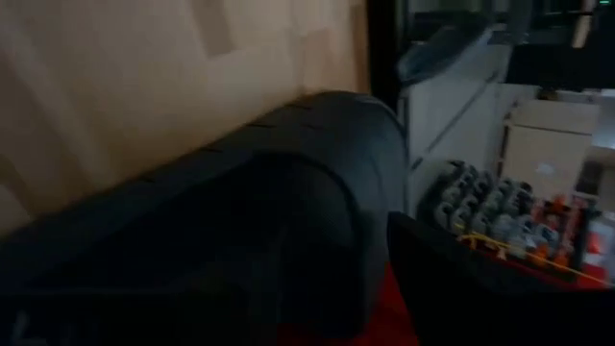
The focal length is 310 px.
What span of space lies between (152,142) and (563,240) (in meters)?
3.46

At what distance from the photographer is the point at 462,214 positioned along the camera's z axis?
3.07 meters

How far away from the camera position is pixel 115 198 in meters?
0.09

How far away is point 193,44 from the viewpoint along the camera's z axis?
0.348ft

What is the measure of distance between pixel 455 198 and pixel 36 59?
3.56 m

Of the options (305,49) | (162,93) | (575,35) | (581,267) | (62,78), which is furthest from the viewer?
(581,267)

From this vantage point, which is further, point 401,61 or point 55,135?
point 401,61

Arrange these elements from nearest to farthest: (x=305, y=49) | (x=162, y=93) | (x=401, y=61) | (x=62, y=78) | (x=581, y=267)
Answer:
(x=62, y=78)
(x=162, y=93)
(x=305, y=49)
(x=401, y=61)
(x=581, y=267)

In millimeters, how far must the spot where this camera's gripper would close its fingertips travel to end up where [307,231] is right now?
14

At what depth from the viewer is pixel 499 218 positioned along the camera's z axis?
2.95 m

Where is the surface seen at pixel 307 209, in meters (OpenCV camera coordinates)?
(-0.001, 0.010, 0.098)

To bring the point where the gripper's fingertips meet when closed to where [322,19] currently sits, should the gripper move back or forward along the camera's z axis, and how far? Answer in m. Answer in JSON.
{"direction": "forward", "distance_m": 0.041}

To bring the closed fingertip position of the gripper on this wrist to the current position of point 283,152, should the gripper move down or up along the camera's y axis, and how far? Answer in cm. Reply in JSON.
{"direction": "up", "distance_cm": 2.7}

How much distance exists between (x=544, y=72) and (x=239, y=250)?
5.16 m

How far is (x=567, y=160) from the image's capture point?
4355mm

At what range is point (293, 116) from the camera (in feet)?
0.42

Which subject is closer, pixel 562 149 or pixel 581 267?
pixel 581 267

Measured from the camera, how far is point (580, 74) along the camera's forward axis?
3.77 m

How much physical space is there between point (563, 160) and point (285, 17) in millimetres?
5596

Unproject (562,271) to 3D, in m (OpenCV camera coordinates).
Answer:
(2.082, 0.785, 2.533)

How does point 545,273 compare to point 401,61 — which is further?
point 545,273

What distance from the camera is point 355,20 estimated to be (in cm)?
17.0

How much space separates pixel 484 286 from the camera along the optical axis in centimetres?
5.8

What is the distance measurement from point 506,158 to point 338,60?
5.61 meters

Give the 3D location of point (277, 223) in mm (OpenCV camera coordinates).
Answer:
(-10, 14, 95)

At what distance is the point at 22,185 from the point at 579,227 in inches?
145.43

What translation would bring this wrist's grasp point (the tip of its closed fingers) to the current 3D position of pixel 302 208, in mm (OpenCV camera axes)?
(-12, -9, -11)
